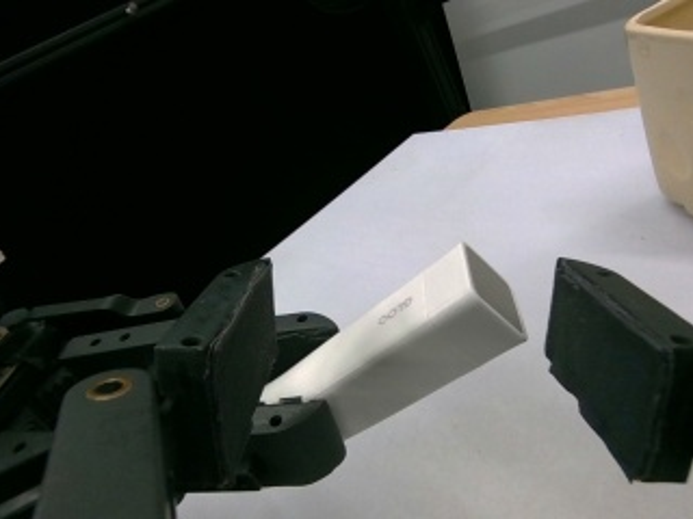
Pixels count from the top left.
In this picture, how far from the camera is the spot at pixel (629, 491)? [millimeters] Leave out the unit.
164

In this picture, how far from the camera is the spot at pixel (531, 433)? [millimeters] Leave out the unit.
202

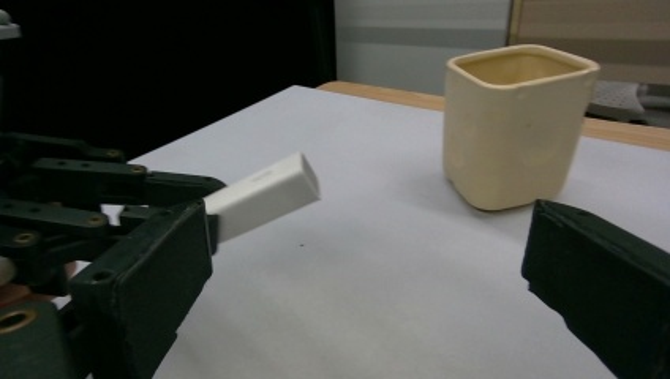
In this picture, how far from the camera is the spot at pixel (135, 270)? [millimeters] Leave out the unit.
61

In this picture, how far from the camera is the spot at pixel (389, 127)? [millimeters] Leave out the unit.
441

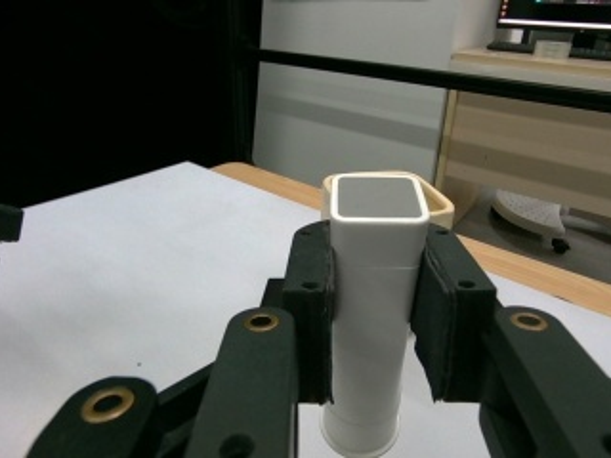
In this picture, how far from the camera is the spot at pixel (390, 289)? [millimeters] Leave out the unit.
90

In this picture, how far from the camera is the spot at pixel (239, 193)? [millimeters] Leave out the unit.
564

